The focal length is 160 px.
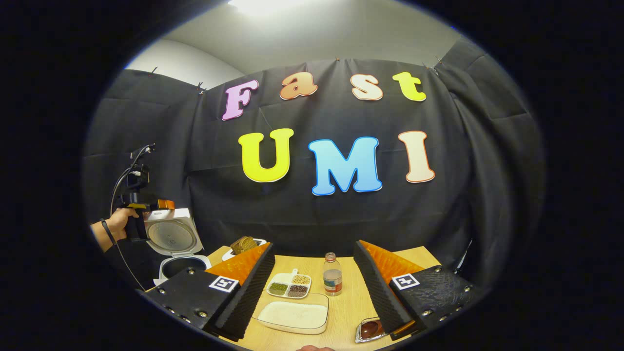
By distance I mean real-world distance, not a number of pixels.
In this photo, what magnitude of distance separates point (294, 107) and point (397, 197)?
2.551 feet

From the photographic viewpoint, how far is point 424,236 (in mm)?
652

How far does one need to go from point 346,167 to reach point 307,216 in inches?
13.23

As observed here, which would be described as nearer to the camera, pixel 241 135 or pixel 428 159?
pixel 428 159

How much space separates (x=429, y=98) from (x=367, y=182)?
2.546 ft

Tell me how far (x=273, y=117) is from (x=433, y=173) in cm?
95.2

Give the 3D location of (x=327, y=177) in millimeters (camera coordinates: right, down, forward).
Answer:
(68, -3, 762)

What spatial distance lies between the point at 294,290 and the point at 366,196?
57.3 cm

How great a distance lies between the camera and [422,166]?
2.216ft

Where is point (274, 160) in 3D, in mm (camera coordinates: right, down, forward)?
(-207, -107, 793)

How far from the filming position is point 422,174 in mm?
674

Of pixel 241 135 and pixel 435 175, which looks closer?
pixel 435 175

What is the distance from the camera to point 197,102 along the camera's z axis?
74.9cm

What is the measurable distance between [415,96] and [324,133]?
2.198 feet

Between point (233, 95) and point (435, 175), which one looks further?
point (233, 95)

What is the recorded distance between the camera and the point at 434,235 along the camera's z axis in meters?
0.633

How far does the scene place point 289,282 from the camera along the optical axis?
0.470 metres

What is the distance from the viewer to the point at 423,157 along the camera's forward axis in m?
0.676

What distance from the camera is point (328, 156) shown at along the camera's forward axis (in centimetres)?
76.4

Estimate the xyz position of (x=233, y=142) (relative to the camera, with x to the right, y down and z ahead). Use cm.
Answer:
(-47.9, -24.3, 82.1)

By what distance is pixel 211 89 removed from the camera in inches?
30.74
